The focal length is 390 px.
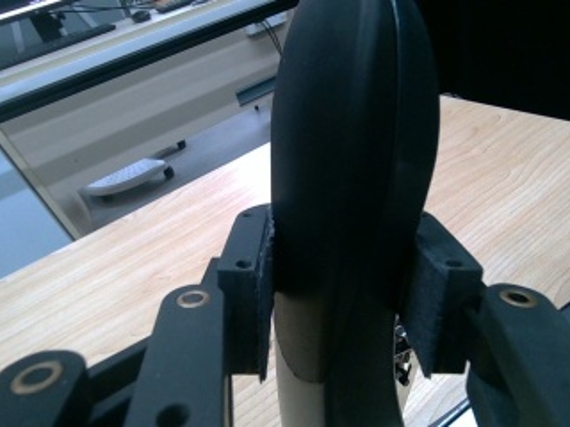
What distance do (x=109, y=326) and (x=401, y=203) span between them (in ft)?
1.265

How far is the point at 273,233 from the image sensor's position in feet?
0.321

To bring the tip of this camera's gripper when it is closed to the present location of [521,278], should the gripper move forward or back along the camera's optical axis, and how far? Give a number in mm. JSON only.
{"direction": "forward", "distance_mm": 191}

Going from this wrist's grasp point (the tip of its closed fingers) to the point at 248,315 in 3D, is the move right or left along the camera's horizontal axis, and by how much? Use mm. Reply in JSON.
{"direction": "left", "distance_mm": 19}

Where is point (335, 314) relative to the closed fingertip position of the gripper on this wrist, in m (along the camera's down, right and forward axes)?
(0.014, -0.001, -0.031)

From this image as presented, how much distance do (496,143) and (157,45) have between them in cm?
95.8

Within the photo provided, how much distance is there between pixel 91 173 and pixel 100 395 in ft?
5.113

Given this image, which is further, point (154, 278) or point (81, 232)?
point (81, 232)

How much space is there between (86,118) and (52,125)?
108mm

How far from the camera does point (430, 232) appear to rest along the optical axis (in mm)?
88

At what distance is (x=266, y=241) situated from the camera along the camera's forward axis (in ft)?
0.299

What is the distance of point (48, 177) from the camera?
4.481 feet

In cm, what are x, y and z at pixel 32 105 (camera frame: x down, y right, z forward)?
(-27.3, -63.8, 98.2)

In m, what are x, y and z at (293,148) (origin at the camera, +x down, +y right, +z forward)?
(-0.015, 0.002, 0.087)

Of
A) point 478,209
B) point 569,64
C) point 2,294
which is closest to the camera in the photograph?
point 478,209

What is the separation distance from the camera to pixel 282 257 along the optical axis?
0.096 m

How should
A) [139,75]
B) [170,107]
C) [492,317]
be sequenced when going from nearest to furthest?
1. [492,317]
2. [139,75]
3. [170,107]

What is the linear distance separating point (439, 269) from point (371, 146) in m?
0.027

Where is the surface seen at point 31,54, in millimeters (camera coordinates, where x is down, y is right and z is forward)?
(-604, -961, 1468)

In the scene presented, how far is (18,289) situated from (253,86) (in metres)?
1.332

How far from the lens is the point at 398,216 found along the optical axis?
0.078 meters

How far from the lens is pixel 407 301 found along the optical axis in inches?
3.43

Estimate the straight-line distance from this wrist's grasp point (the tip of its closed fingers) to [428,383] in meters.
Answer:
0.201

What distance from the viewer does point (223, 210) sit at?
503 mm

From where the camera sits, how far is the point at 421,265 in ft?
0.265

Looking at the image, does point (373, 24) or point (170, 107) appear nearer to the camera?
point (373, 24)

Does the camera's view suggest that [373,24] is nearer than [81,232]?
Yes
